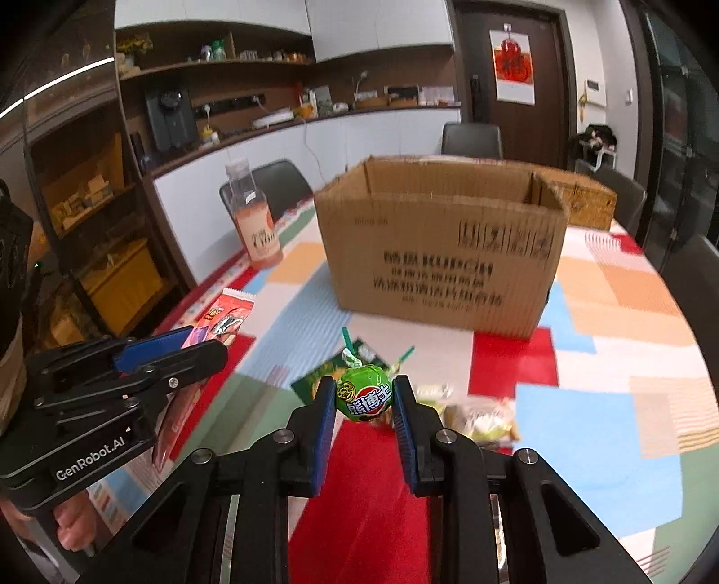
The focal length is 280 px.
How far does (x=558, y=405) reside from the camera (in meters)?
0.20

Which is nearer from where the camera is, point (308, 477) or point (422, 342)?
point (308, 477)

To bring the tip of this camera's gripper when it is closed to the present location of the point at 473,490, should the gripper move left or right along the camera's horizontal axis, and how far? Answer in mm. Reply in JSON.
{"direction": "right", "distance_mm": 26}

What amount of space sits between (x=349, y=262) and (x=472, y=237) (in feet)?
0.42

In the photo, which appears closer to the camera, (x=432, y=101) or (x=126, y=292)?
(x=126, y=292)

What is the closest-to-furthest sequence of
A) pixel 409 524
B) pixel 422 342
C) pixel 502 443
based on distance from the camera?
pixel 409 524
pixel 502 443
pixel 422 342

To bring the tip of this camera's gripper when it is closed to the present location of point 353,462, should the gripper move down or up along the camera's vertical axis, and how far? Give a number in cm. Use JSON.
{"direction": "down", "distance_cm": 8.8}

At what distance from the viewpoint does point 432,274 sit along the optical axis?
25.6 cm

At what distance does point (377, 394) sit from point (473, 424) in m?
0.12

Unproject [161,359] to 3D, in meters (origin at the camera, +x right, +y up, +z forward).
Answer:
(-0.088, -0.022, 0.096)

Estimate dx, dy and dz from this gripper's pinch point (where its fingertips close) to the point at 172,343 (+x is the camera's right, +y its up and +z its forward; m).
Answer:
(-0.110, 0.017, 0.002)

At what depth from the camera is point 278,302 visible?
38.3 cm

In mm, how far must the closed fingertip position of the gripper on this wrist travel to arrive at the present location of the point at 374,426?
117

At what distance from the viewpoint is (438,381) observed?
251 millimetres

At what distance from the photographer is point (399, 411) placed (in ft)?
0.32

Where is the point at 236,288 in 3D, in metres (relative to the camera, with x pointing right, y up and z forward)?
(-0.213, 0.035, 0.431)

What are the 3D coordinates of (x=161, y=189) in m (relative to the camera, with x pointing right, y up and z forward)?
(-0.715, 0.426, 0.719)

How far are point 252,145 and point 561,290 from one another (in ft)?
4.39

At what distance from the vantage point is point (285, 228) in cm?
57.0

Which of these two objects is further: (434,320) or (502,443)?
(434,320)

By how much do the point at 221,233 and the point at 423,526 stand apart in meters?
1.20

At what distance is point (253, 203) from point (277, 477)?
429 millimetres

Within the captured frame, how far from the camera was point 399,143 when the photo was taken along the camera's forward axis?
1.77 meters

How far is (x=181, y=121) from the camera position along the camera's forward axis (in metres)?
0.94

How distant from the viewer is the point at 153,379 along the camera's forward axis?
85 millimetres

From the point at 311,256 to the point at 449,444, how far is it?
1.431 ft

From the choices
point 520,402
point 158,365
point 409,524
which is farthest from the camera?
point 520,402
